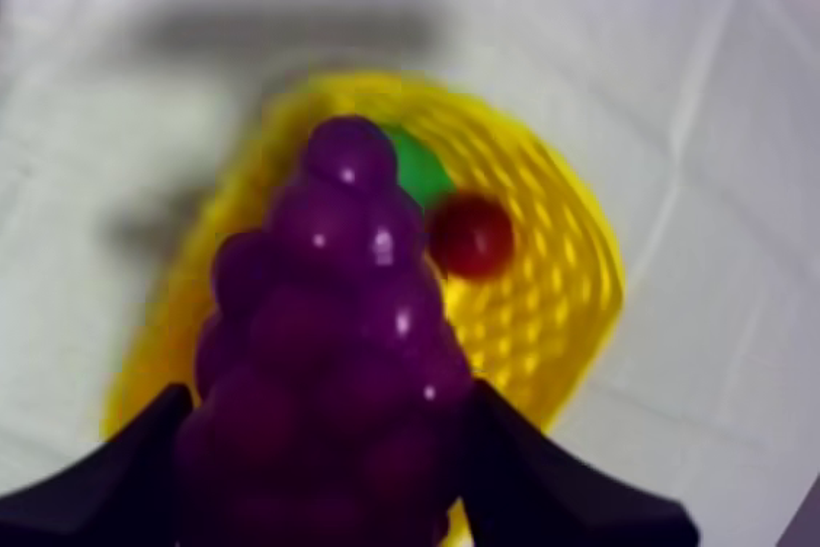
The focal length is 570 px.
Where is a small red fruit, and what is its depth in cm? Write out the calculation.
Pixel: (471, 236)
Endpoints: (471, 192), (471, 280)
Size in the image = 280 - 192 = 88 px
Real size ~ 4.5 cm
Distance from the camera = focal length * real size / size in the image = 570 * 4.5 / 88 = 29.1 cm
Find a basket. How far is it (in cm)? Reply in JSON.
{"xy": [541, 320], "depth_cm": 27.8}
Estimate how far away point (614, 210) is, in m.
0.338
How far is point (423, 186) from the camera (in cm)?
26.4
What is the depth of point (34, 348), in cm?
28.8
